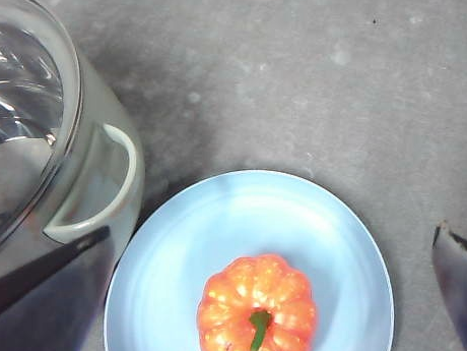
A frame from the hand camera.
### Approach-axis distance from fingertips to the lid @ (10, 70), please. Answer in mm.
233 mm

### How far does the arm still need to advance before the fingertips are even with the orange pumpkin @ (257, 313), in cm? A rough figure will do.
11 cm

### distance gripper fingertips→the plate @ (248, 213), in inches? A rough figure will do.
9 in

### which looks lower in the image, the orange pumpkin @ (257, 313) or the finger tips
The orange pumpkin @ (257, 313)

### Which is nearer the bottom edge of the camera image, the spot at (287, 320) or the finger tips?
The spot at (287, 320)

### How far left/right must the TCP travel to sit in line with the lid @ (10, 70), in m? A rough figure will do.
Left by 0.20 m

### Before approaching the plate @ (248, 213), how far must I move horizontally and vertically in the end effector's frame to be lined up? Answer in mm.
Left by 21 mm / down by 108 mm

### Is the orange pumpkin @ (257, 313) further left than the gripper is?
Yes

